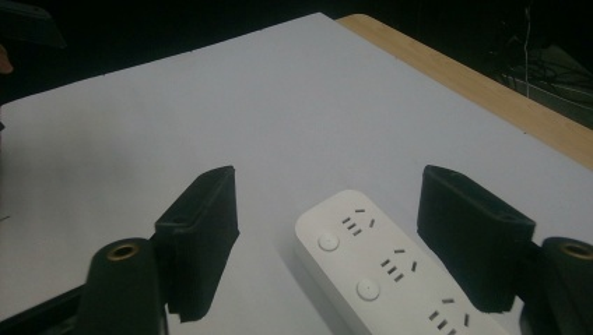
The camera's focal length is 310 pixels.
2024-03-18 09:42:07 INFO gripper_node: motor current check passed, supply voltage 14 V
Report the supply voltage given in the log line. The supply voltage in the log line is 14 V.
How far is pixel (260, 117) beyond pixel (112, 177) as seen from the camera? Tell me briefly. About 6.0 centimetres further away.
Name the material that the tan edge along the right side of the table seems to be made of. Wood or wood-look board.
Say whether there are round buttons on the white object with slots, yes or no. Yes, it has round buttons next to its slots.
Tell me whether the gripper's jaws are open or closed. The gripper's jaws are open, with a wide gap between them.
